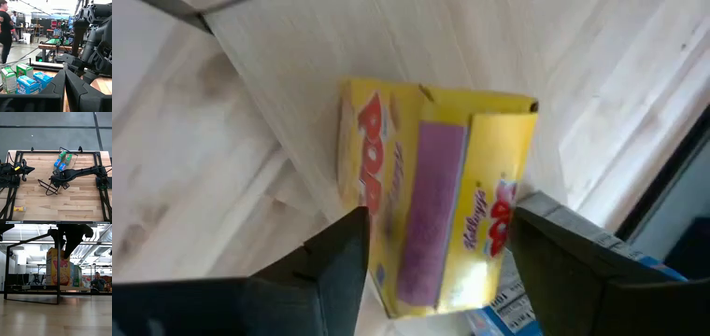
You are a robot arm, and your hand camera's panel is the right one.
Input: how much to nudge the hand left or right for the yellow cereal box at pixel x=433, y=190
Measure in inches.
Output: 0.2 in to the left.
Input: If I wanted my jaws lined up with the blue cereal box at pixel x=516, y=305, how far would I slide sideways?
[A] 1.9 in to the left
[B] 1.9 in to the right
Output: B
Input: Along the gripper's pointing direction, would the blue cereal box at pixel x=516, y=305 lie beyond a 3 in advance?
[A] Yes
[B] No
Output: B
